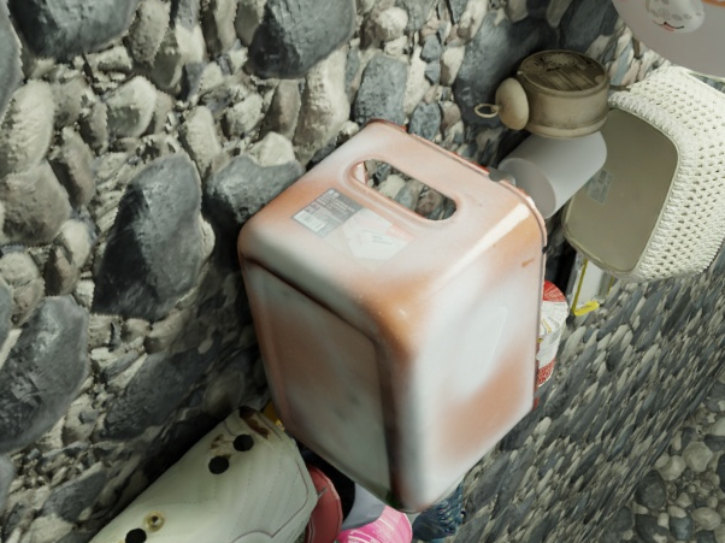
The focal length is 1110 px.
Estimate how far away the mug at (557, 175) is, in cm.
113.3
